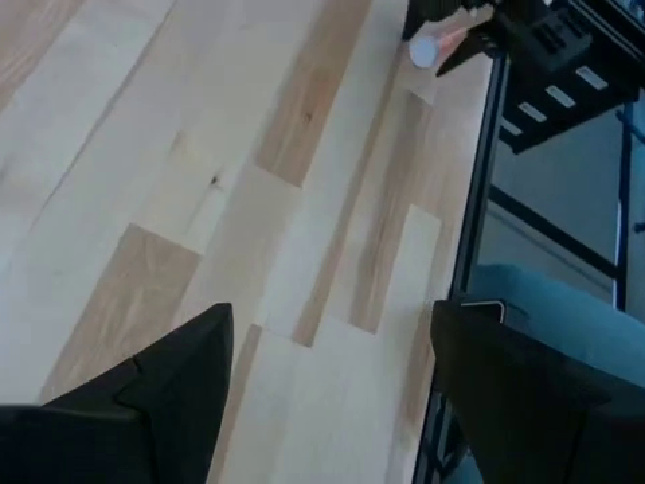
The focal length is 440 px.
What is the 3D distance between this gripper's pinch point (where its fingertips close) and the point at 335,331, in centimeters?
18.6

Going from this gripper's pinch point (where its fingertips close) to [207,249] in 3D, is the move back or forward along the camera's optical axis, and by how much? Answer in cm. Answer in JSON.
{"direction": "forward", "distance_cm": 15.5}

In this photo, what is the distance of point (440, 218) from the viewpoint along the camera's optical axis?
0.36 m

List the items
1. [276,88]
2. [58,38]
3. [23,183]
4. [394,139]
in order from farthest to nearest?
[394,139] > [276,88] > [58,38] > [23,183]

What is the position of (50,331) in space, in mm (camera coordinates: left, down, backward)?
(141, 46, -215)

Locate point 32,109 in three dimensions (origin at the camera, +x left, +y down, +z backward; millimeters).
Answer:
(165, -76, -237)

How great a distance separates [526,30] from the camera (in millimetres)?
302

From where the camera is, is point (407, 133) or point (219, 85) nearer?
point (219, 85)

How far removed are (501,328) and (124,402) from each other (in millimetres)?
72

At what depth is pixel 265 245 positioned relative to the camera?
0.932 feet

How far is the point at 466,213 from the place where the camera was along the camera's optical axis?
1.234 ft

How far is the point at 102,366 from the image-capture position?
22.2 centimetres

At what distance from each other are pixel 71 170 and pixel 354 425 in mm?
233

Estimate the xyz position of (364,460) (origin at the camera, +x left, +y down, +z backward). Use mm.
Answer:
(-27, 140, -279)

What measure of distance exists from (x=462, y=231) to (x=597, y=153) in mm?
2076

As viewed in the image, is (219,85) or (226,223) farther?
(219,85)

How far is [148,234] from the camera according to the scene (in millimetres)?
251

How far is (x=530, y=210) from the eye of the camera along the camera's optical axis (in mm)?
1729

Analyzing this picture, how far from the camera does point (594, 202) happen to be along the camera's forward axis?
1.95m

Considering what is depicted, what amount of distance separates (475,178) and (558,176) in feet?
5.62

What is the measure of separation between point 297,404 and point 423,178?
0.676 feet

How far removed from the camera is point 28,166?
229 mm

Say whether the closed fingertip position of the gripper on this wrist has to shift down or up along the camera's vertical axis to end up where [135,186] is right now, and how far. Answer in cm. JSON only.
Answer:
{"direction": "up", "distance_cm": 5.4}

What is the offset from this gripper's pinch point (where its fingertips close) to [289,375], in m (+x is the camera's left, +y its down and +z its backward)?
(0.023, 0.063, -0.160)

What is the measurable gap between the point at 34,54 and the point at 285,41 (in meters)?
0.17

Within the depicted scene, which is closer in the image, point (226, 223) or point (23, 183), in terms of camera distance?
point (23, 183)

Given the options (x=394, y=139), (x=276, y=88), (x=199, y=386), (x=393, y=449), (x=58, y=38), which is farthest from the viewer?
(x=394, y=139)
